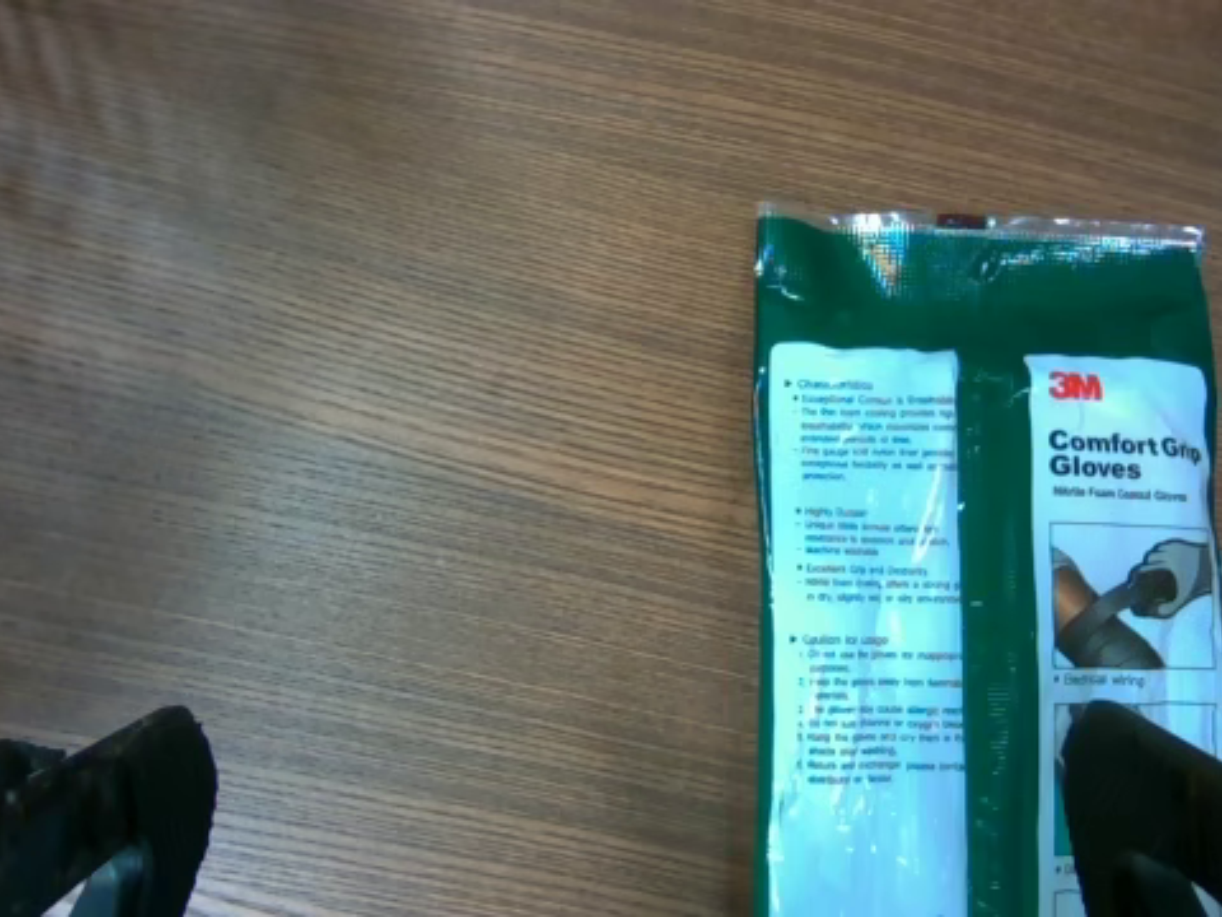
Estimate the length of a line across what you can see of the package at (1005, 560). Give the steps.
Real span: about 12.7 cm
Edge pixels: (768, 562), (1218, 560)
Apparent span = sqrt((1218 - 768)^2 + (562 - 560)^2) = 450 px
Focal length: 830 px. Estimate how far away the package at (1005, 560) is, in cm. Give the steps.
Distance = focal length * real span / apparent span = 830 * 12.7 / 450 = 23.4 cm
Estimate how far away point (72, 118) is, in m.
0.241
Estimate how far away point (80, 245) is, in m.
0.236
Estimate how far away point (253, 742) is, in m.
0.222
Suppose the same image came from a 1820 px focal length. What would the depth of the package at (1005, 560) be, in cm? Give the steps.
Distance = focal length * real span / apparent span = 1820 * 12.7 / 450 = 51.4 cm
